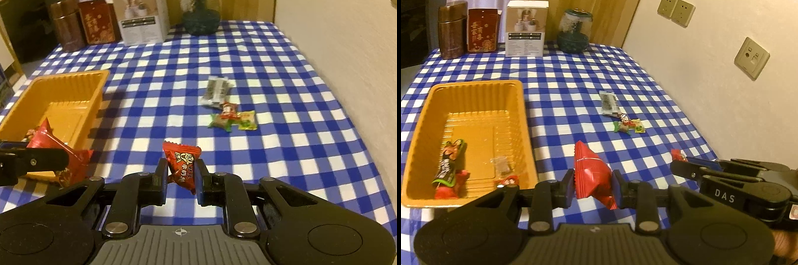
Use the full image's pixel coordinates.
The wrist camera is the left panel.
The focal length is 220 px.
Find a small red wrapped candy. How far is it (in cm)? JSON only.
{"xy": [182, 164], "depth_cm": 14.2}
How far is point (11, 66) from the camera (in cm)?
131.0
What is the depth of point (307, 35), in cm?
51.0
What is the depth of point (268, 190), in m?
0.08
